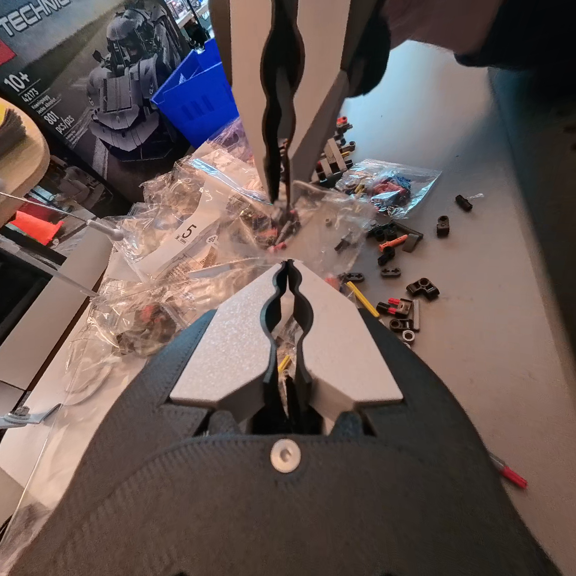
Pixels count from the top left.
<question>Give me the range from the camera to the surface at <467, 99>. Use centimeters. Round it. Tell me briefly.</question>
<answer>Looking through the camera, the surface at <467, 99> is about 27 cm away.</answer>
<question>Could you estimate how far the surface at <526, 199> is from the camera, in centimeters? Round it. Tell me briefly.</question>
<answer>The range from the camera to the surface at <526, 199> is 19 cm.</answer>
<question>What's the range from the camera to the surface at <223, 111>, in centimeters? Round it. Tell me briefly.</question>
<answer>The depth of the surface at <223, 111> is 42 cm.</answer>
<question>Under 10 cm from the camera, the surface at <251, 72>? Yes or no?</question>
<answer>No.</answer>
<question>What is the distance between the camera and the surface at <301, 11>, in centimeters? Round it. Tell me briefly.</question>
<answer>The range from the camera to the surface at <301, 11> is 11 cm.</answer>
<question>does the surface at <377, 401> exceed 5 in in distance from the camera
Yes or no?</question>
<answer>No.</answer>
